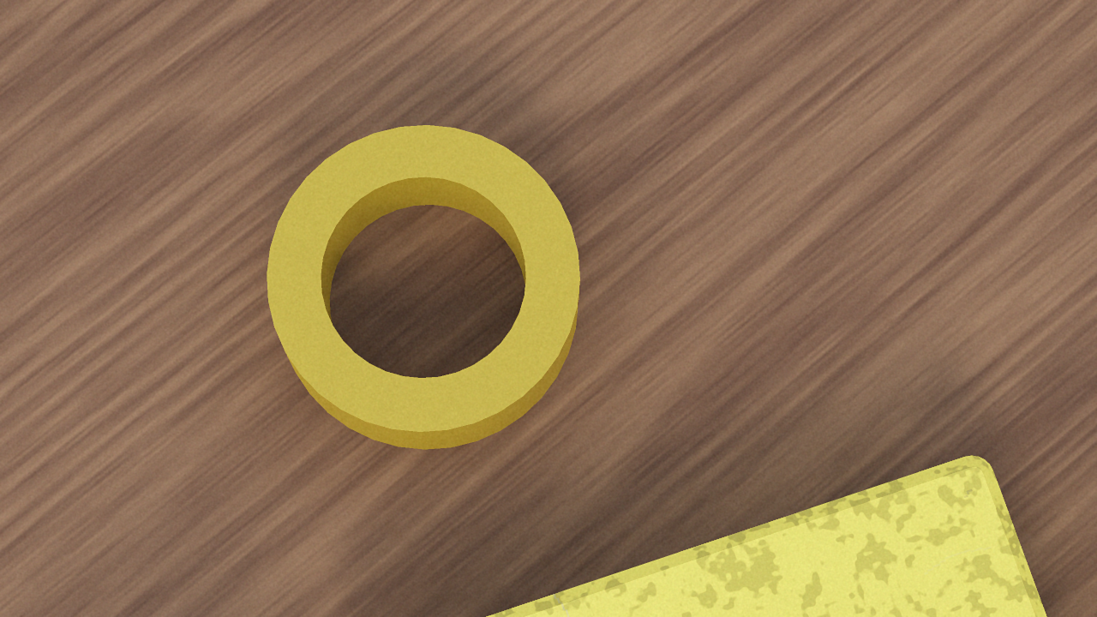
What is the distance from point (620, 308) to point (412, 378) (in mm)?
41

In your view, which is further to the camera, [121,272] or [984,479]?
[121,272]

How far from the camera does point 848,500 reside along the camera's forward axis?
42.7cm

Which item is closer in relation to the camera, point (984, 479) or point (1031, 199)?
point (984, 479)

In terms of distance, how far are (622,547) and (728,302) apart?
43 mm

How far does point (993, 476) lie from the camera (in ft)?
1.41

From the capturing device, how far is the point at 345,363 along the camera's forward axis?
0.44 m

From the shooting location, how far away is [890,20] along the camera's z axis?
18.45 inches

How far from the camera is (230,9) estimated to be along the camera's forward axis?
18.44 inches

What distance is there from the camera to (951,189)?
463 millimetres

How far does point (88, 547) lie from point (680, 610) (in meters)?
0.10

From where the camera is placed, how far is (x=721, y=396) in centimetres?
45.6

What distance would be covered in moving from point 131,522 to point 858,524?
0.382ft

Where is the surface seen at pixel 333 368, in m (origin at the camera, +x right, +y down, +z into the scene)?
(-0.033, 0.009, 0.438)

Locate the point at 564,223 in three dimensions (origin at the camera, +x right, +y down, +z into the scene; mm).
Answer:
(2, -13, 442)

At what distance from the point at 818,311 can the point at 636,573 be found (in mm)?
61

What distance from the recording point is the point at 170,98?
466mm

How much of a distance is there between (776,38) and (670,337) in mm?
53

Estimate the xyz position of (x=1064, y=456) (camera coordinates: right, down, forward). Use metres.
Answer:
(0.083, 0.024, 0.455)

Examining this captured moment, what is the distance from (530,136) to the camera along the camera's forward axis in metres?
0.47
